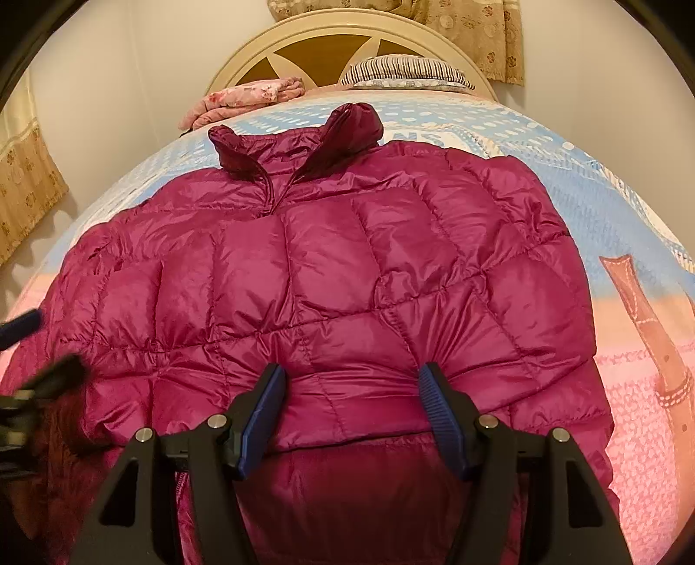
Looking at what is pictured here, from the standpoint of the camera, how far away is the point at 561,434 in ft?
0.18

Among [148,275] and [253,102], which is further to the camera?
[253,102]

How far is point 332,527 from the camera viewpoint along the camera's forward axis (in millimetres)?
71

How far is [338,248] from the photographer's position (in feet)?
0.48

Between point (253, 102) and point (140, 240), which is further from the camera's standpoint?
point (253, 102)

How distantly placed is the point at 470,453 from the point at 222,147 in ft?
0.97

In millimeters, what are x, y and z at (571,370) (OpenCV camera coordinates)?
(104, 33, 90)

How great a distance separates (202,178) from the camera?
0.24 m

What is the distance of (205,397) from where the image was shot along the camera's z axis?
0.11 m

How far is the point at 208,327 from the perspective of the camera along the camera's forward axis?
12.5 cm

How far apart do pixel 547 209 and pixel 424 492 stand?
18.1 cm

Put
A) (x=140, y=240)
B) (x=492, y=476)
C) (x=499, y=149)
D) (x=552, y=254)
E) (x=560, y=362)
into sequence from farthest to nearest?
(x=499, y=149), (x=140, y=240), (x=552, y=254), (x=560, y=362), (x=492, y=476)

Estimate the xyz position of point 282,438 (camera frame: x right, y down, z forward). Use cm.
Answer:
(-2.7, 5.5, 9.3)

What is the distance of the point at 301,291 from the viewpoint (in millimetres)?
131

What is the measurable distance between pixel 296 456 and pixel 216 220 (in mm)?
180

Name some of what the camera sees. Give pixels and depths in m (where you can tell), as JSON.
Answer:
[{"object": "cream headboard", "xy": [347, 30]}, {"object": "striped pillow", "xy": [404, 71]}, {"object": "folded pink floral blanket", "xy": [243, 98], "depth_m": 0.844}, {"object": "magenta quilted puffer jacket", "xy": [329, 270], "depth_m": 0.136}]

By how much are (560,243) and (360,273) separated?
12.5 cm

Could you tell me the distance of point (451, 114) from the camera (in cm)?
47.8
